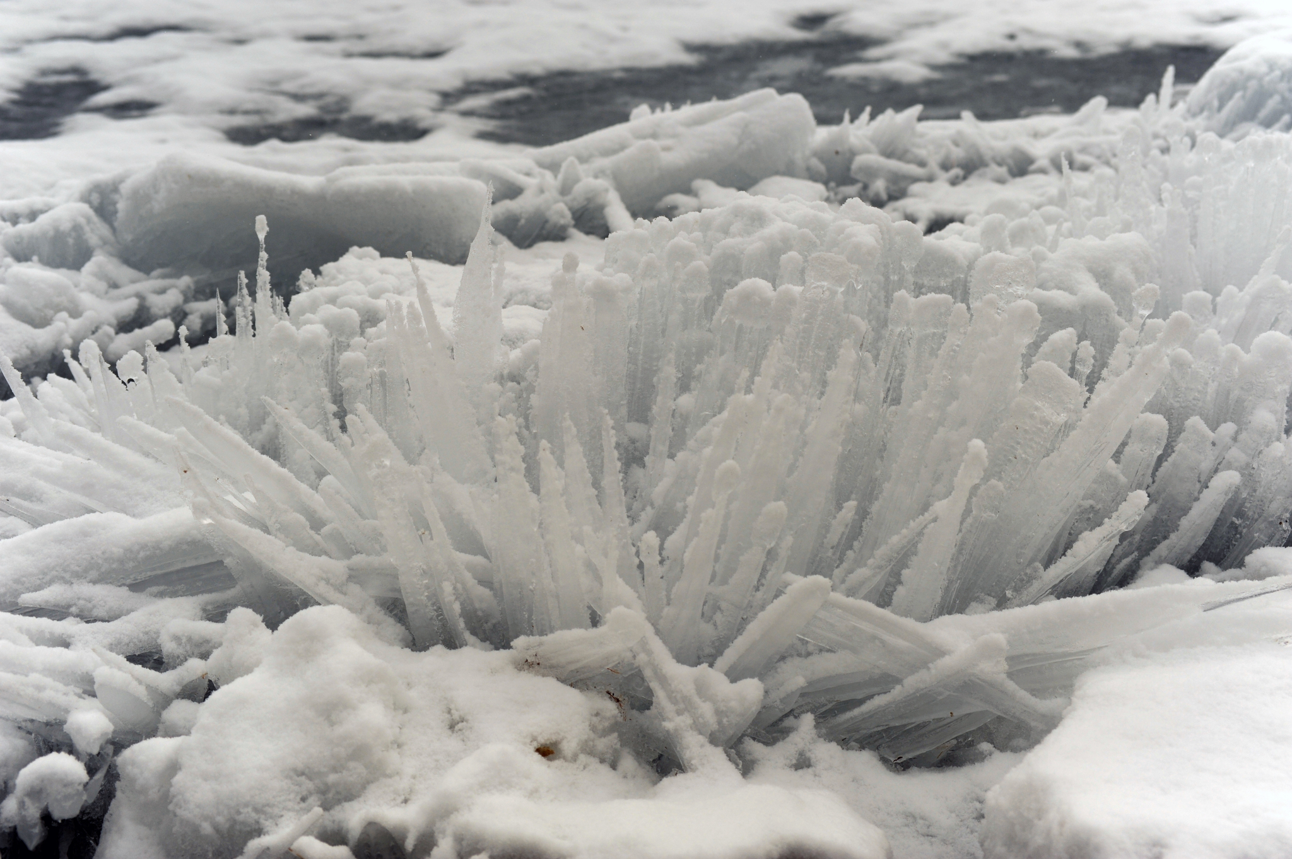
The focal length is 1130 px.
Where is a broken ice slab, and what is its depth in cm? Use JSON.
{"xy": [670, 682], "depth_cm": 64.5}
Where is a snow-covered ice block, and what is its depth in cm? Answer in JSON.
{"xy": [296, 213], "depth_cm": 140.0}
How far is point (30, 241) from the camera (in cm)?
143.4
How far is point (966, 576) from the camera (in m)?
0.726
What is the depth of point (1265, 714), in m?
0.619
